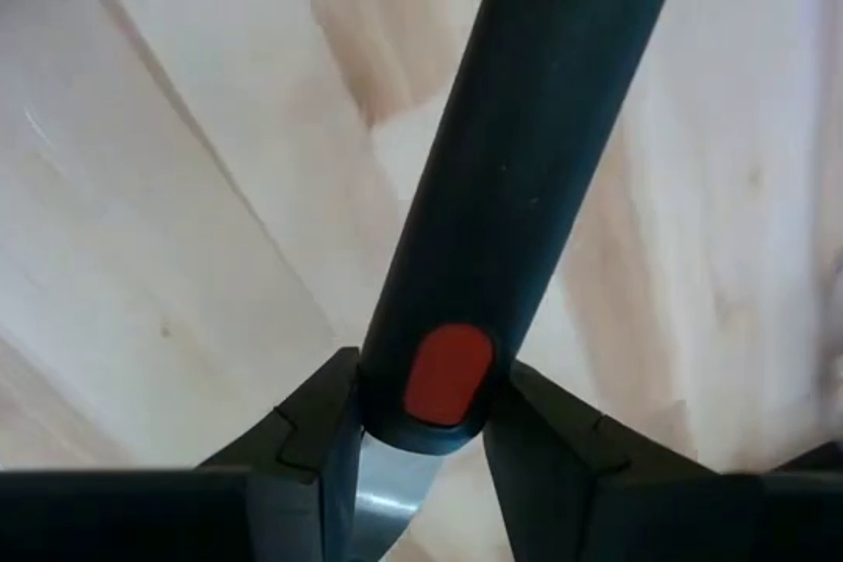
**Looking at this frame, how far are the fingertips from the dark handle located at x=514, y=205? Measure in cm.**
Approximately 4.6 cm

